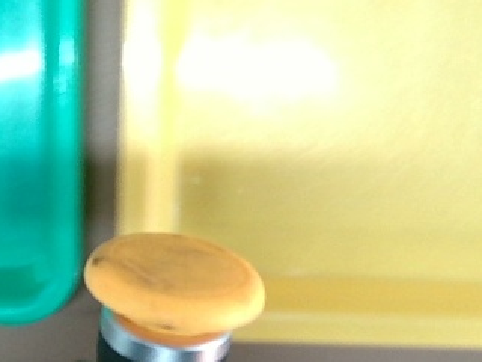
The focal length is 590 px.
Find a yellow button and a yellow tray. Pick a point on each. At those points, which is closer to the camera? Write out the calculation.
Yellow button: at (179, 285), depth ≈ 12.4 cm
Yellow tray: at (393, 91), depth ≈ 27.3 cm
Comparison: 12.4 < 27.3
Closer: yellow button
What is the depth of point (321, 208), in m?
0.28
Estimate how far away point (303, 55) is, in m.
0.27
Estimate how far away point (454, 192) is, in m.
0.28
